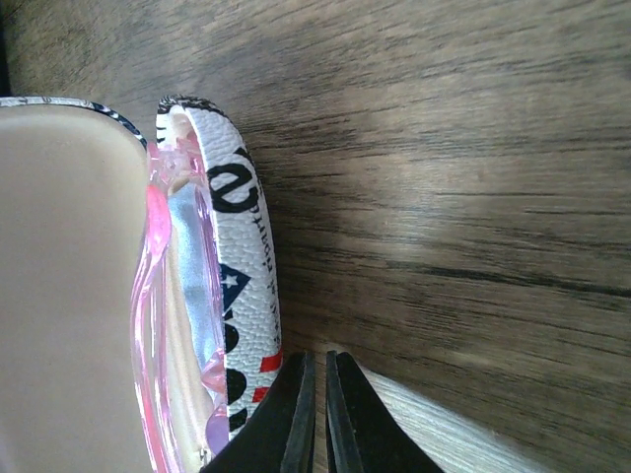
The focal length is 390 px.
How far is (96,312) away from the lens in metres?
0.118

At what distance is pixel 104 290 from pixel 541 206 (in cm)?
11.9

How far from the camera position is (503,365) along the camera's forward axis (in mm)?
74

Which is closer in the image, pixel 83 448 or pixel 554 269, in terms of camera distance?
pixel 554 269

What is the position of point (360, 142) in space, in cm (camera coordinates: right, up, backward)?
(1.0, 1.9, -8.0)

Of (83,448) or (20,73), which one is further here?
(20,73)

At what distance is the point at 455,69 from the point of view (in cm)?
6.3

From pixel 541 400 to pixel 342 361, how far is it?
0.039m

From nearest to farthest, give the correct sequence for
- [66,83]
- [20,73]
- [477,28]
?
[477,28] → [66,83] → [20,73]

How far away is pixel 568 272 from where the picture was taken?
6.2 cm

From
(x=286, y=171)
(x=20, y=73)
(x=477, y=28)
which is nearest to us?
(x=477, y=28)

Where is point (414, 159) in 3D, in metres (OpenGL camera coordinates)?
(0.019, 0.015, -0.073)

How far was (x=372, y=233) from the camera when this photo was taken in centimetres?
8.5

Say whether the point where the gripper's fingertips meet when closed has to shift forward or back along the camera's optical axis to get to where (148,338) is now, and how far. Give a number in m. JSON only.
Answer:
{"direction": "forward", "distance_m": 0.021}

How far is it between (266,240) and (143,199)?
0.062m

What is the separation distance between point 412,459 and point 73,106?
0.386 ft

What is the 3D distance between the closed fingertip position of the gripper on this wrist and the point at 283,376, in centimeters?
2.0

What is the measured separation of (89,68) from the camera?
5.85 inches

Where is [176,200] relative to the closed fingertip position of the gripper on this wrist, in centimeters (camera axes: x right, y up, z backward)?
(-3.8, 4.4, -0.6)

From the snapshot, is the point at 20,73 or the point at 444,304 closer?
the point at 444,304

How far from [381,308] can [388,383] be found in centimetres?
2.1

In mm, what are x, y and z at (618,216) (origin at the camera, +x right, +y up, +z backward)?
(44, 3, -55)

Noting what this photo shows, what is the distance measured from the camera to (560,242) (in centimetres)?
6.1

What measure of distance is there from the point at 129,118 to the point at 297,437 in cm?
12.7

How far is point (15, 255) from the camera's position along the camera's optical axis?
0.346ft

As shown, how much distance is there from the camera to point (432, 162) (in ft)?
0.233

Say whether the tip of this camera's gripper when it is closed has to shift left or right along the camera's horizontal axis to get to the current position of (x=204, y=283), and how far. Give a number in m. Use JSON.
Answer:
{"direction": "left", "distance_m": 0.030}
